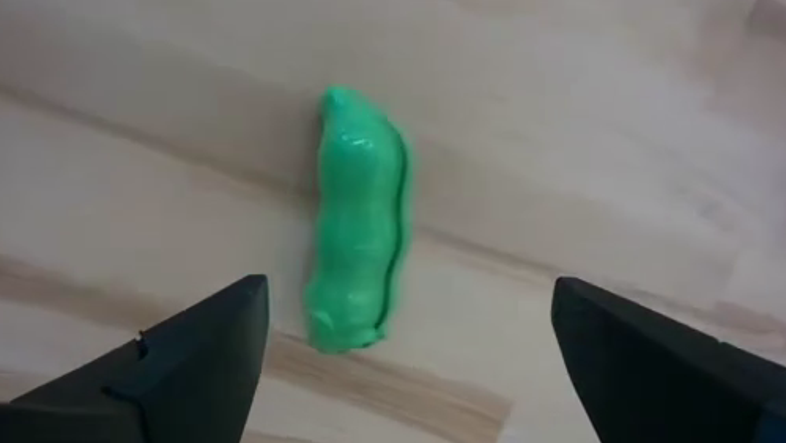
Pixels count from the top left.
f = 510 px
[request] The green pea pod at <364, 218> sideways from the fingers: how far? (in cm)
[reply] 1.1 centimetres to the left or so.
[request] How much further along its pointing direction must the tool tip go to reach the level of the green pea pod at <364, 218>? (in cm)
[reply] Around 6.5 centimetres forward.
